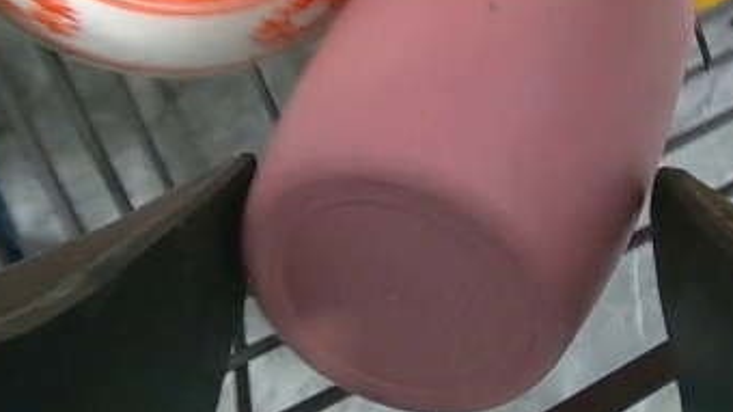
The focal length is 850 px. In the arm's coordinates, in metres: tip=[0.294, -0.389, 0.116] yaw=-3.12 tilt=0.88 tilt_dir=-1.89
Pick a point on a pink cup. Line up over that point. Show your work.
Pink cup: pixel (471, 139)
Spot straight below the gripper: (453, 181)
Gap right in the picture ≈ -0.006 m (measured parallel to the ground, though from here the point appears right of the landing spot)
Gap up in the picture ≈ 0.011 m
Picture right, in the arm's axes = (cos(yaw), sin(yaw)) = (cos(-3.12), sin(-3.12)) = (-1.000, -0.022)
Picture up, in the arm's axes = (-sin(yaw), cos(yaw)) = (0.022, -1.000)
Move = gap right · picture right + gap up · picture up = -0.006 · (-1.000, -0.022) + 0.011 · (0.022, -1.000) = (0.006, -0.011) m
Goal = tip + move = (0.294, -0.389) + (0.006, -0.011) = (0.300, -0.400) m
Length of the move = √(0.006² + (-0.011)²) = 0.013 m
Lined up before moving (within 0.02 m)? 0.013 < 0.02, so yes
